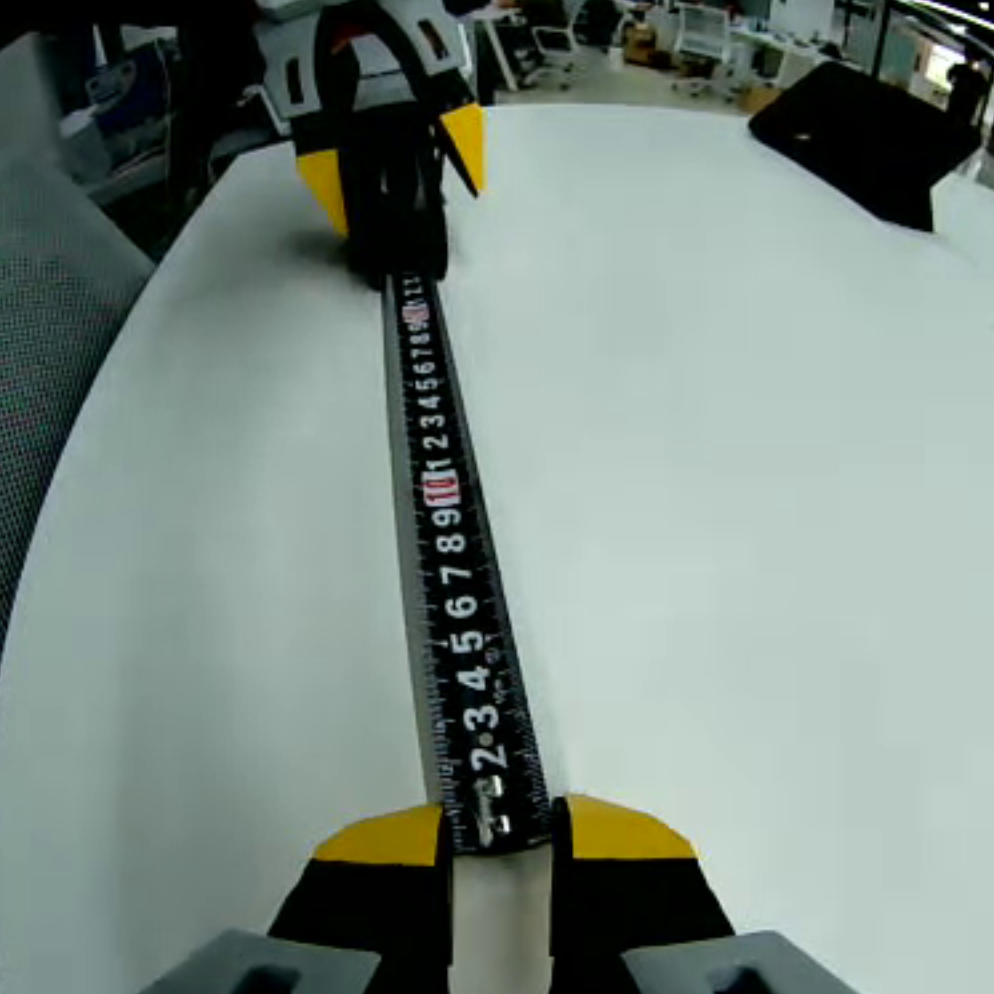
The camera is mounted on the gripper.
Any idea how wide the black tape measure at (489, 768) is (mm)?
26 mm

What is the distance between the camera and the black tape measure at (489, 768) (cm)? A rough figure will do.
12 cm

